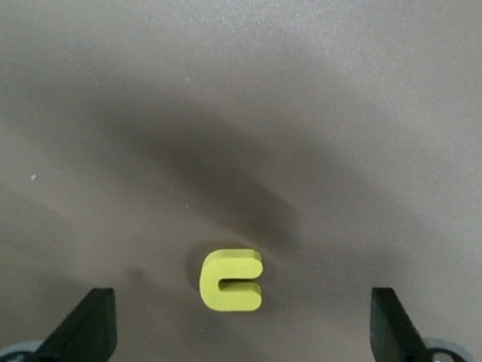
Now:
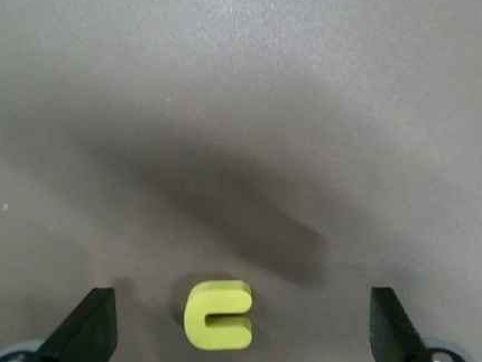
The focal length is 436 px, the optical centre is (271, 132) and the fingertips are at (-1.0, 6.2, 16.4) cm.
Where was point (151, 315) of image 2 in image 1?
[168, 279]
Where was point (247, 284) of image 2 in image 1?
[258, 252]
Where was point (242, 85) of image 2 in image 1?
[258, 67]
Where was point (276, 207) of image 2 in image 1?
[287, 183]
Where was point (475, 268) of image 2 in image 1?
[470, 242]
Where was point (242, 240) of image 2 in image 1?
[255, 212]
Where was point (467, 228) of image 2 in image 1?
[465, 205]
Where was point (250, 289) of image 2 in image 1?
[260, 257]
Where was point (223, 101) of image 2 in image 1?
[239, 81]
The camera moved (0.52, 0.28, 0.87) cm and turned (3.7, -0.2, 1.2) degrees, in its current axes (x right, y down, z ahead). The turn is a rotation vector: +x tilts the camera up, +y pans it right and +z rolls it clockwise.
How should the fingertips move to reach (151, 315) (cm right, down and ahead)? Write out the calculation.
Match in image 1: (168, 279)
Lens distortion: small
Corrected for the turn = (168, 279) rotated by (-3.7, 0.2, -1.2) degrees = (171, 313)
Disparity in x = 171 - 151 = 20 px
Pixels from centre = 171 - 271 = -100 px
Depth = (focal length × move right - pixels from centre × move ahead) / disparity = (436 × 0.52 - (-100) × 0.87) / 20 = (226.72 - (-87)) / 20 = 313.72 / 20 = 15.7 cm
Right of the camera = (x - centre x) × depth / focal length = (151 - 271) × 15.7 / 436 = -4.3 cm
Down from the camera = (y - centre y) × depth / focal length = (315 - 132) × 15.7 / 436 = 6.6 cm
From the fingertips = (right, down, depth) - fingertips = (-4.3, 6.6, 15.7) - (-1.0, 6.2, 16.4) = (-3.3, 0.4, -0.7) cm
Is that point where the fingertips would close? maybe
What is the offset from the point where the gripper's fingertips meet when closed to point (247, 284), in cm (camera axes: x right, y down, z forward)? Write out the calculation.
Match in image 1: (258, 252)
Lens distortion: small
Corrected for the turn = (258, 252) rotated by (-3.7, 0.2, -1.2) degrees = (262, 283)
Disparity in x = 262 - 247 = 15 px
Pixels from centre = 262 - 271 = -9 px
Depth = (focal length × move right - pixels from centre × move ahead) / disparity = (436 × 0.52 - (-9) × 0.87) / 15 = (226.72 - (-7.83)) / 15 = 234.55 / 15 = 15.6 cm
Right of the camera = (x - centre x) × depth / focal length = (247 - 271) × 15.6 / 436 = -0.9 cm
Down from the camera = (y - centre y) × depth / focal length = (284 - 132) × 15.6 / 436 = 5.4 cm
From the fingertips = (right, down, depth) - fingertips = (-0.9, 5.4, 15.6) - (-1.0, 6.2, 16.4) = (0.1, -0.8, -0.8) cm
Is that point where the fingertips would close? yes
